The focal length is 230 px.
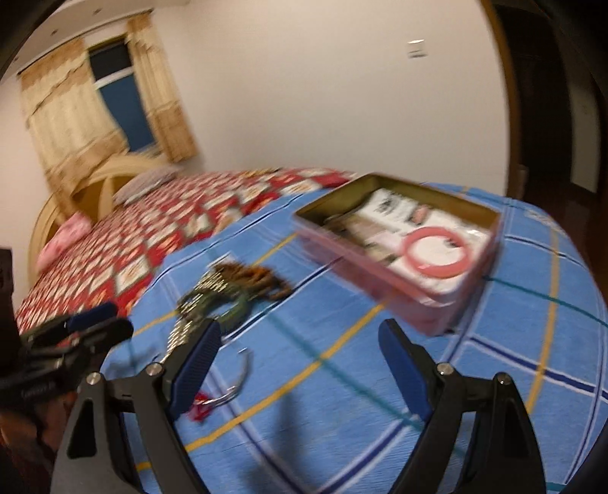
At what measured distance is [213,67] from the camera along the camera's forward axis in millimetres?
1574

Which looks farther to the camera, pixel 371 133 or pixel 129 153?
pixel 129 153

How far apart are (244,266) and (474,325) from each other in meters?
0.23

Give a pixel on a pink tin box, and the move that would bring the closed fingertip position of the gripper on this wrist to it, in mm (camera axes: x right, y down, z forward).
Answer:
(384, 281), offset (64, -20, 37)

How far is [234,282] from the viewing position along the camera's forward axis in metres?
0.24

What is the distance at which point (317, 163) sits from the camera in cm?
161.7

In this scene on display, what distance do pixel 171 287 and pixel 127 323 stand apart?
0.446 feet

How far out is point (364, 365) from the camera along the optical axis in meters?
0.15

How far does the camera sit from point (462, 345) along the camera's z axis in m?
0.13

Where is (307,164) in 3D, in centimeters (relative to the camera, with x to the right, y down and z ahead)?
(7.7, -73.3, 169.3)

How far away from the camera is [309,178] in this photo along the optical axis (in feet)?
1.79

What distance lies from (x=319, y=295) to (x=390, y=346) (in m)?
0.12

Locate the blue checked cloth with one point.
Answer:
[512, 342]

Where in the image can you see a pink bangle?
(436,256)

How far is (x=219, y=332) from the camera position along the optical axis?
112 mm

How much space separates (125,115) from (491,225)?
2501 mm

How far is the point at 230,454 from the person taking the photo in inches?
4.27

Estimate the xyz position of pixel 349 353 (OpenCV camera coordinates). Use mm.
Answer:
(39, 69, 160)

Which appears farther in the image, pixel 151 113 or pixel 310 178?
pixel 151 113

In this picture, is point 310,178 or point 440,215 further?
point 310,178

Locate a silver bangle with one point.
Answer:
(239,376)
